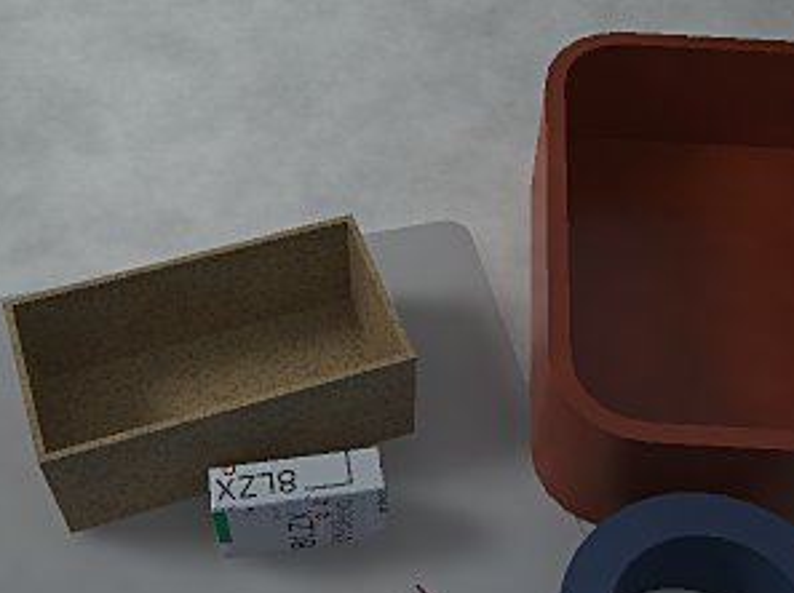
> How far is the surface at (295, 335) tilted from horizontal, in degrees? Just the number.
0
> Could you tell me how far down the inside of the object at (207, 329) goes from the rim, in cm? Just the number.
5
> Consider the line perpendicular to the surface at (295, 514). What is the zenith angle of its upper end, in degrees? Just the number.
89
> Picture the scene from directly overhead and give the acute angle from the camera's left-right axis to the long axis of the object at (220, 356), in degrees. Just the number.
19
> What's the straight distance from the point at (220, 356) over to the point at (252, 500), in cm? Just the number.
11
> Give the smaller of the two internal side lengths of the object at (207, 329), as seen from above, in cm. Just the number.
8
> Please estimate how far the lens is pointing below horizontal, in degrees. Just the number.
51
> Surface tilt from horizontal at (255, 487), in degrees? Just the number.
0
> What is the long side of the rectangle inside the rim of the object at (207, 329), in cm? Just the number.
15
